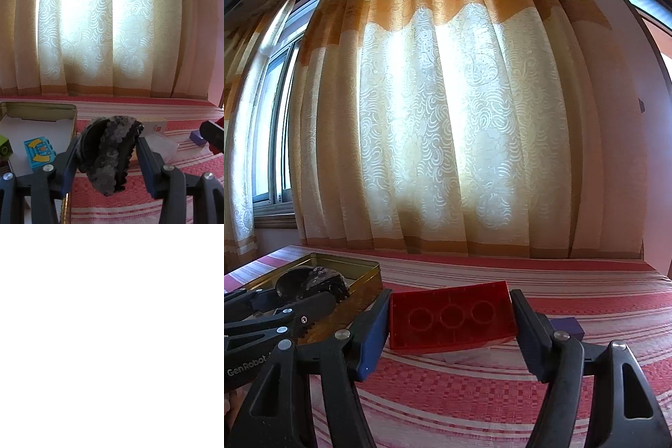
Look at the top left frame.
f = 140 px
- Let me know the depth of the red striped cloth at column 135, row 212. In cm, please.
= 15
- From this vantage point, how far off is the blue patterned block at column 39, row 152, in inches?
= 7
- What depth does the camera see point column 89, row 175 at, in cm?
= 10
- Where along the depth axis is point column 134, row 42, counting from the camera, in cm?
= 43
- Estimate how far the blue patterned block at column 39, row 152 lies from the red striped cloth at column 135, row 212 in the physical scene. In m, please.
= 0.16
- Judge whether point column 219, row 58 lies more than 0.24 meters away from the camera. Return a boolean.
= true
